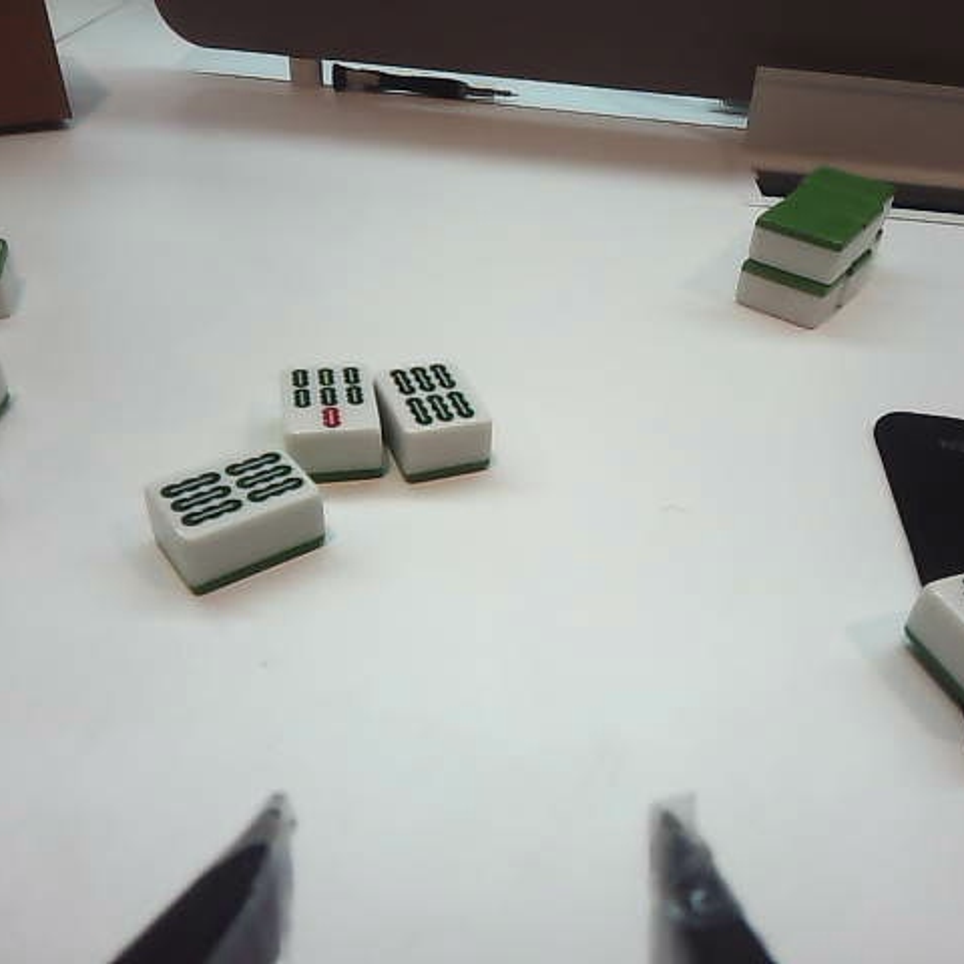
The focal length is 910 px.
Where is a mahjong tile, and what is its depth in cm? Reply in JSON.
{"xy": [233, 517], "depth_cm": 26.7}
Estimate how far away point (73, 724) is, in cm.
23.3
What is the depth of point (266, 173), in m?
0.534
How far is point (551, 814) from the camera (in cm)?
22.5
